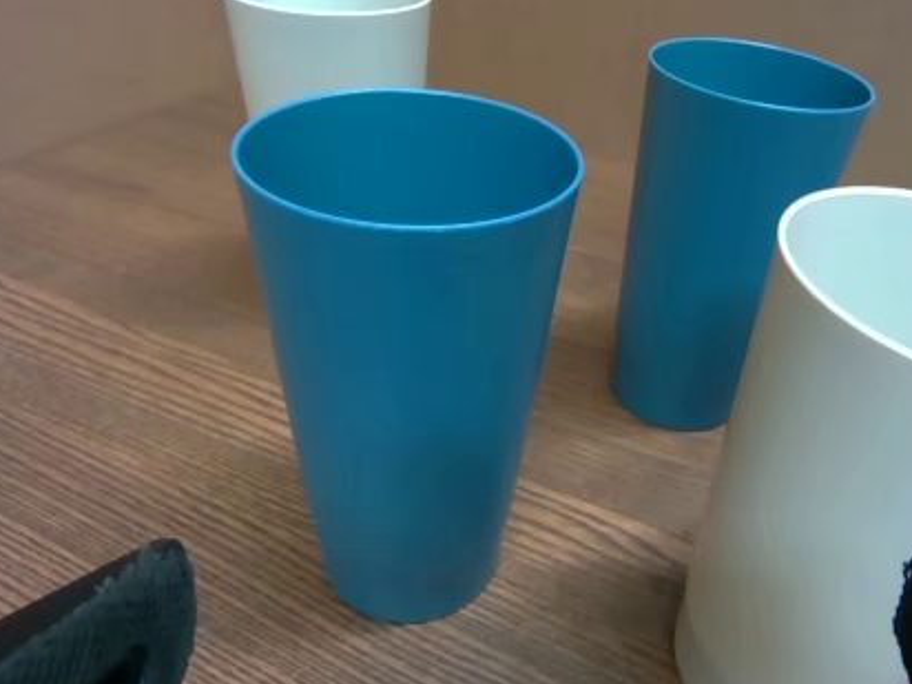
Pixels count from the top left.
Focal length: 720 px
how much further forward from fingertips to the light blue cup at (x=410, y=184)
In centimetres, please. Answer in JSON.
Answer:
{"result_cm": 16.1}
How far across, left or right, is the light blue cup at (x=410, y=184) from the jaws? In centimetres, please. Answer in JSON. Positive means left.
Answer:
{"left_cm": 4.7}
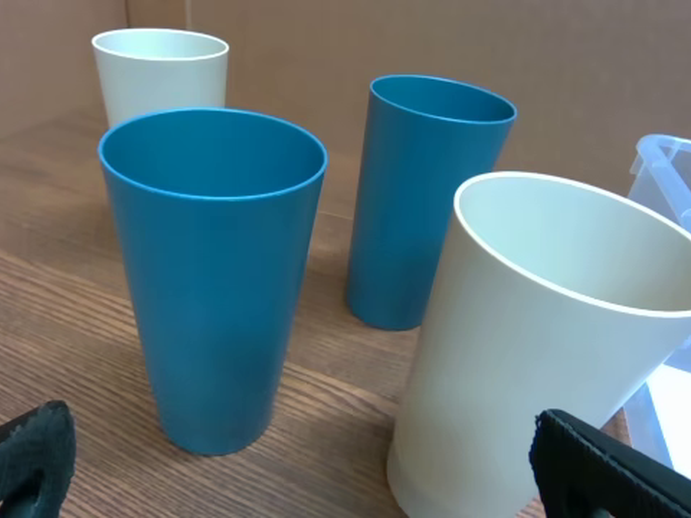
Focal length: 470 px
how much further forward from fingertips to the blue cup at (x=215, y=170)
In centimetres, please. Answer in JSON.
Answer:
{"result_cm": 16.2}
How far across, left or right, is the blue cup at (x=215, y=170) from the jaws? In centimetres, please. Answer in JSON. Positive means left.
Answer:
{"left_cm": 4.7}
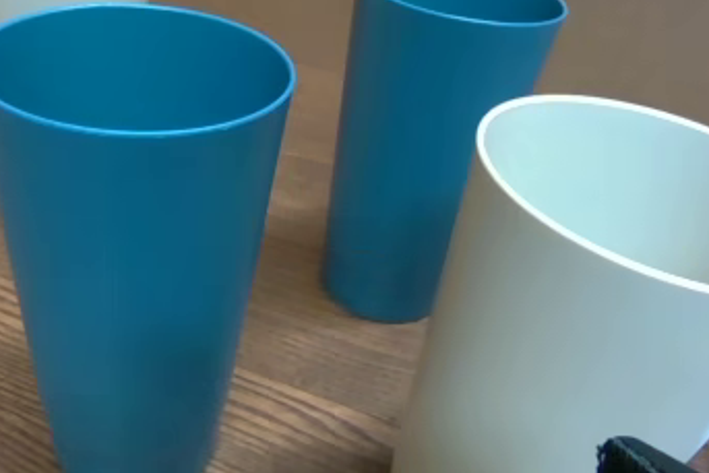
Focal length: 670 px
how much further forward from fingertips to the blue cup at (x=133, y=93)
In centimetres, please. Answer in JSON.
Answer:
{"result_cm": 16.2}
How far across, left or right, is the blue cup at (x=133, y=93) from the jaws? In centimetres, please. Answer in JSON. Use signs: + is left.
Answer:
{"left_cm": 4.8}
